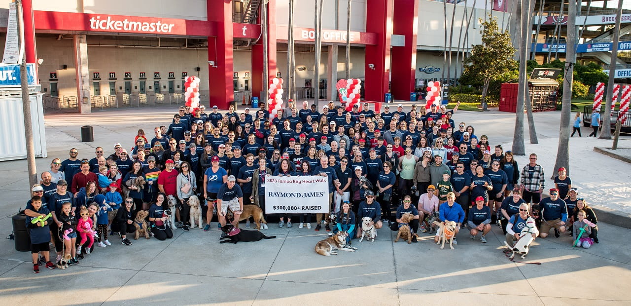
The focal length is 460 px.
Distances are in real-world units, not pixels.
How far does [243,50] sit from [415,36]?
16.2 metres

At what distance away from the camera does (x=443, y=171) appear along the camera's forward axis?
36.6 feet

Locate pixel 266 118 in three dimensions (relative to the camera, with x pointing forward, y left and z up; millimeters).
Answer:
(17656, 1874, 1309)

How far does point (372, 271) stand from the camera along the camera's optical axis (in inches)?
337

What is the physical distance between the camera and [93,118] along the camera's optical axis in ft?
94.3

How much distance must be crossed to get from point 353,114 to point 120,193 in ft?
31.1

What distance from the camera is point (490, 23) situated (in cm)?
3709

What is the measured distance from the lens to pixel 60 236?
884 centimetres

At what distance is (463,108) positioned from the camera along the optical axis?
37.9 m

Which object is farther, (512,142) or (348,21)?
(348,21)

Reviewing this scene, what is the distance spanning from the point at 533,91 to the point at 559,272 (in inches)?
1191

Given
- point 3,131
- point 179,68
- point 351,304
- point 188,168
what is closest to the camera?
point 351,304

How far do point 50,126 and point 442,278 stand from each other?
24154 millimetres

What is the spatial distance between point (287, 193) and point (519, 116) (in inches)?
461

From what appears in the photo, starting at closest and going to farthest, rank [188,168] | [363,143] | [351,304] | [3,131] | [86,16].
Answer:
[351,304] → [188,168] → [363,143] → [3,131] → [86,16]

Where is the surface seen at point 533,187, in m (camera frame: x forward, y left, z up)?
(11.46, -5.40, -0.86)

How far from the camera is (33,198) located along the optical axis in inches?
332

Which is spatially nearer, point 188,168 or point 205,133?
point 188,168

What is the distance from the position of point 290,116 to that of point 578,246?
1035 cm

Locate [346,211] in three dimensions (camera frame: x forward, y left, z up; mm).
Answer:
(10086, -672, -1286)

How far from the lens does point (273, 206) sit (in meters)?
11.1

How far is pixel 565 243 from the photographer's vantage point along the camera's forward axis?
33.0 ft

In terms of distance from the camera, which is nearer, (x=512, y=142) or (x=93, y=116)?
(x=512, y=142)
